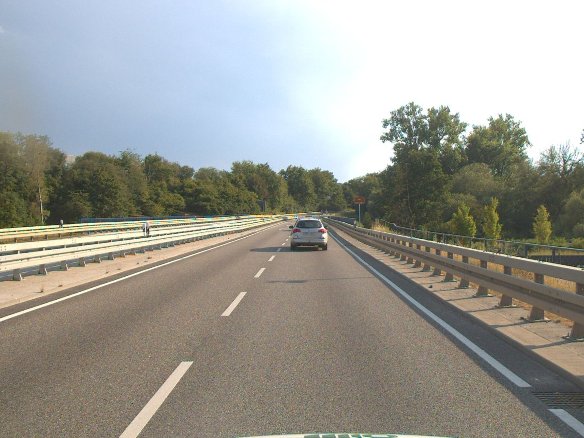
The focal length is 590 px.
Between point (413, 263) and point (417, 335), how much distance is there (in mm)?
11047

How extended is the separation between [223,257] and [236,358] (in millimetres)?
17594

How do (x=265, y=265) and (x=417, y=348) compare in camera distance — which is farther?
(x=265, y=265)

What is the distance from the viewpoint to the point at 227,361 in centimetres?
676

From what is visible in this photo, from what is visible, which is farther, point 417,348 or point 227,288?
point 227,288

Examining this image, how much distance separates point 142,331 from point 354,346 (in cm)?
305

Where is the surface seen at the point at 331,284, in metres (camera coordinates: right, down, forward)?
(0.98, 1.55, 14.49)

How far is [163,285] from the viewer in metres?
14.4

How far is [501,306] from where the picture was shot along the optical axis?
9.84 m

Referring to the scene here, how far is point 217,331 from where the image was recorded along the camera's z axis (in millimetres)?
8592

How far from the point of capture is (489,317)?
30.2 ft

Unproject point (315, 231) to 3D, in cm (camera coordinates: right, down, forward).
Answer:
(107, 57, 2698)

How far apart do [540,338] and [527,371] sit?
1.49m

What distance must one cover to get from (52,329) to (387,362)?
205 inches

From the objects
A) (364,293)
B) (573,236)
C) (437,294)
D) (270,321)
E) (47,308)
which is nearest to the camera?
(270,321)

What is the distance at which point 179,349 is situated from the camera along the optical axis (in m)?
7.44

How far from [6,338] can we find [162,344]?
7.55 ft

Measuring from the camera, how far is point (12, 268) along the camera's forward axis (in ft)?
43.3

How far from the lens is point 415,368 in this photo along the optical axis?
21.0ft

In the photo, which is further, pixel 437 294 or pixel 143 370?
pixel 437 294

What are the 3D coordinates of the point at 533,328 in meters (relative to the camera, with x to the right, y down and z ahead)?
(3.41, 1.48, 8.18)

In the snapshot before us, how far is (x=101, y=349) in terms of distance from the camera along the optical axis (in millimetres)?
7448

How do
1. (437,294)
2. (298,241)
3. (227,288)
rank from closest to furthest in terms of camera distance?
(437,294) < (227,288) < (298,241)
